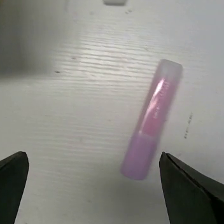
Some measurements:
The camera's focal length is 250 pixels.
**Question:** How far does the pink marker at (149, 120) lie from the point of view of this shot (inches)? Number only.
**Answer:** 9.5

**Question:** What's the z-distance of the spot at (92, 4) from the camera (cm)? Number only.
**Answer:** 25.4

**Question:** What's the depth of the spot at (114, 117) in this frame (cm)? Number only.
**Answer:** 25.5

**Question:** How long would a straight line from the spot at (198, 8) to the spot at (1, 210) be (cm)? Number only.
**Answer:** 23.8

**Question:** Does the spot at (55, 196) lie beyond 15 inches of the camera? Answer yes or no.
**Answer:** no

